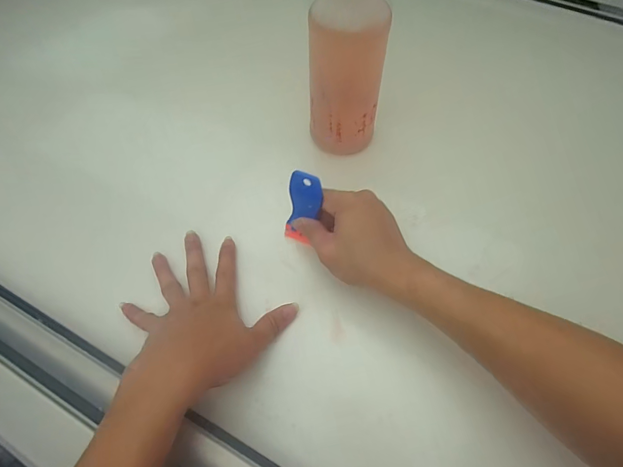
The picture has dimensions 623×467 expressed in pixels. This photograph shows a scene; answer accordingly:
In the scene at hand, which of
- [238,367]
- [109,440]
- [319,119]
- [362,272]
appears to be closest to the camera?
[109,440]

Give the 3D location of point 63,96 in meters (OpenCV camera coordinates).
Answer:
(-0.902, -0.499, 1.338)

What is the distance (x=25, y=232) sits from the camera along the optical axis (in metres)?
1.26

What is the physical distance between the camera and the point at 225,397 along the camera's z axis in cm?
34.7

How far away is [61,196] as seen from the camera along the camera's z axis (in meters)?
1.38

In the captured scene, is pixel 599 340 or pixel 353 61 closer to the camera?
pixel 599 340

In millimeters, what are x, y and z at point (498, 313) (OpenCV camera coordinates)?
(145, 62, 285)

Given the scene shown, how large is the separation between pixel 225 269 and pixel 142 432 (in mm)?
181

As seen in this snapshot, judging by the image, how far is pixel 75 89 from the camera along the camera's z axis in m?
1.37

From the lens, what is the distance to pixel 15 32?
118.9 centimetres

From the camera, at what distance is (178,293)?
1.255ft

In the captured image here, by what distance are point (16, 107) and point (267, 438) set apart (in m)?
1.42

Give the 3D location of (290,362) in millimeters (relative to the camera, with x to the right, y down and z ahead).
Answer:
(-20, 125, 356)

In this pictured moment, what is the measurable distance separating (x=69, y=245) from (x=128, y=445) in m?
1.45

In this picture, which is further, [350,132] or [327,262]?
[350,132]

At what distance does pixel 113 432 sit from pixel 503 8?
104.2 cm

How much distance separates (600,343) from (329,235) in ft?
0.74

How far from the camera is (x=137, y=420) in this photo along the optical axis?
0.24m

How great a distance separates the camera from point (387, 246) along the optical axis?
338 millimetres

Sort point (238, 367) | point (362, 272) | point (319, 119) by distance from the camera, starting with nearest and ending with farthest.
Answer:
point (238, 367), point (362, 272), point (319, 119)

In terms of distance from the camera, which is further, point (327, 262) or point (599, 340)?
point (327, 262)

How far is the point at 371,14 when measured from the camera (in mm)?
358

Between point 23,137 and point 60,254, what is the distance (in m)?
0.43
